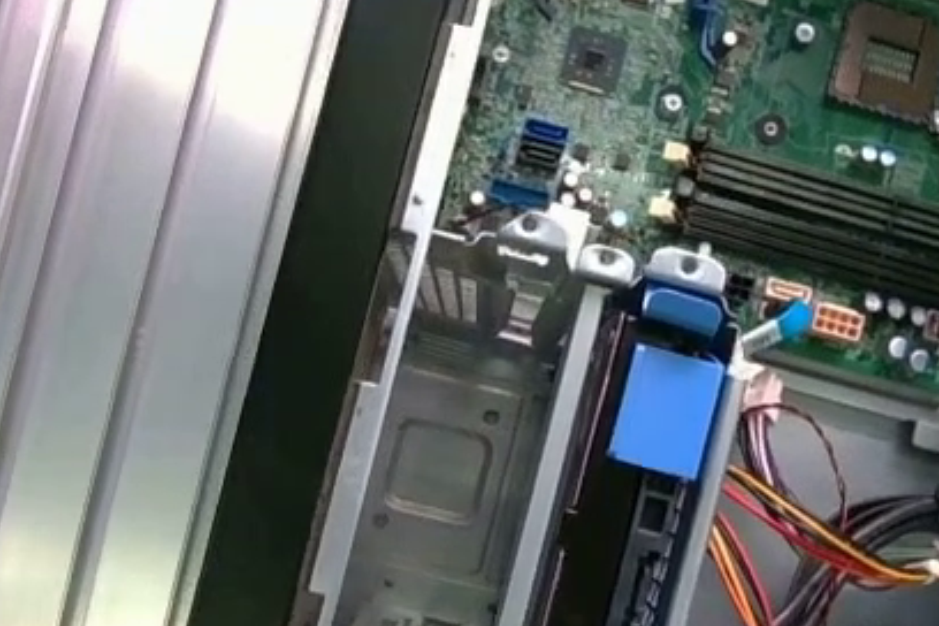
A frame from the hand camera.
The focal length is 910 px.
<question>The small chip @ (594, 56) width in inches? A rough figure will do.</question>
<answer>1 inch</answer>
